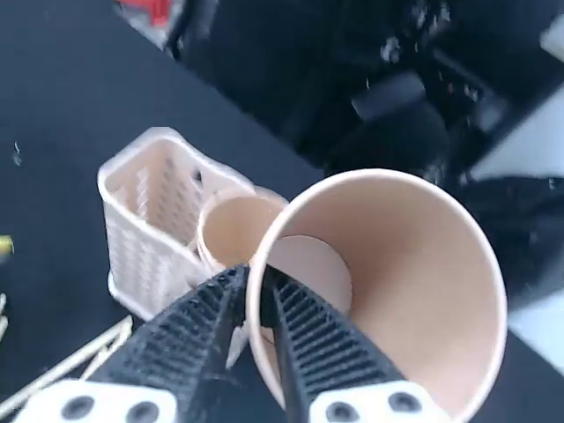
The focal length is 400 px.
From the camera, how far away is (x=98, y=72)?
0.51m

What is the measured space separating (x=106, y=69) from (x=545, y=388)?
66.4 cm

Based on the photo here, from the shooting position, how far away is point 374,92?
717 mm

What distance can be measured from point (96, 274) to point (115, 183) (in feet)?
0.44

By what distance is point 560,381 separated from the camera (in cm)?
47.5

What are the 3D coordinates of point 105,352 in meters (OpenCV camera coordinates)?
(-0.149, 0.127, 0.349)

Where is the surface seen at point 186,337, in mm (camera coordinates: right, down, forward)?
(-21, 31, 95)

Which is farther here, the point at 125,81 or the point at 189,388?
the point at 125,81

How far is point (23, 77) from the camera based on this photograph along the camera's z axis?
1.568 ft

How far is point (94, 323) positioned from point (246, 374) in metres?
0.14

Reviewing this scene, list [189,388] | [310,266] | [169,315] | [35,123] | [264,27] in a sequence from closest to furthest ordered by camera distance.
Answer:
[189,388], [169,315], [310,266], [35,123], [264,27]

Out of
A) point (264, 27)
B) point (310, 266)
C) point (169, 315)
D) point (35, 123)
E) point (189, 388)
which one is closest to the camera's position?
point (189, 388)

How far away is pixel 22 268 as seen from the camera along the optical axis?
36.6 centimetres

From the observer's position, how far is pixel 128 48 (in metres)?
0.55

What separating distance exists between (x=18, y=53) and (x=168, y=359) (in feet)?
1.81

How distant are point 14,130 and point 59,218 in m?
0.12

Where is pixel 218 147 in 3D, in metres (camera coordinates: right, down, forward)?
(-0.074, -0.073, 0.502)

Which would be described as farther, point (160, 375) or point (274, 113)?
point (274, 113)

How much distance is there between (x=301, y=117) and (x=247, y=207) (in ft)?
1.53

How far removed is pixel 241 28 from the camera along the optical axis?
26.85 inches

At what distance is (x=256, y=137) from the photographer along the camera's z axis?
530 millimetres

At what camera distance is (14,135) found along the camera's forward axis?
1.425 ft

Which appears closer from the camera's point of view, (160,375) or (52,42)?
(160,375)
